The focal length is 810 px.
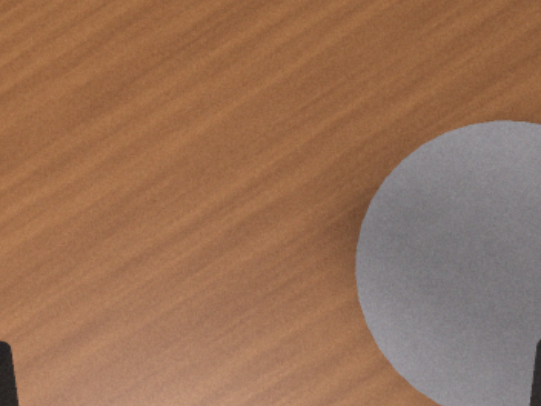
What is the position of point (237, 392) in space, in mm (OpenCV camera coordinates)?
(-10, 56, 238)

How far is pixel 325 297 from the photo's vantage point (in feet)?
0.79

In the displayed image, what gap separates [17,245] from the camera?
0.842 feet

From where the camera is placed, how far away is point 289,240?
245mm

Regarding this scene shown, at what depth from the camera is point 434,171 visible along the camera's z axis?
0.24 m

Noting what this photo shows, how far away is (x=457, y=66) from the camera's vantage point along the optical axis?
0.25m

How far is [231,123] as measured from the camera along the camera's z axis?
0.25 m

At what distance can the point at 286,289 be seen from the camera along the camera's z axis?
242mm

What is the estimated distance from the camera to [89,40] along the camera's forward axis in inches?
10.48

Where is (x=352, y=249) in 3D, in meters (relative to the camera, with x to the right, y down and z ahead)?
(0.024, 0.014, 0.241)
